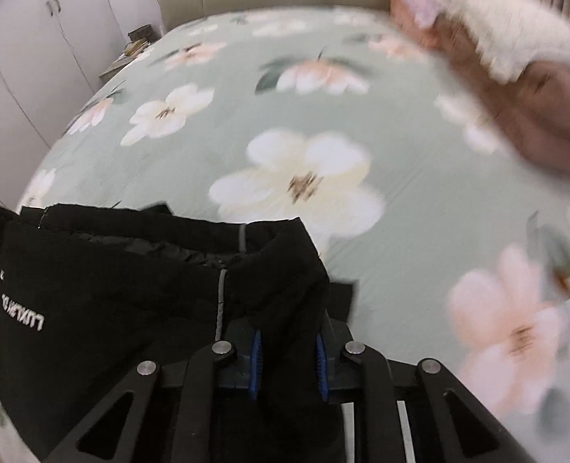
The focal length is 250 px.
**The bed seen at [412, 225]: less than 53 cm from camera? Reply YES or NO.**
YES

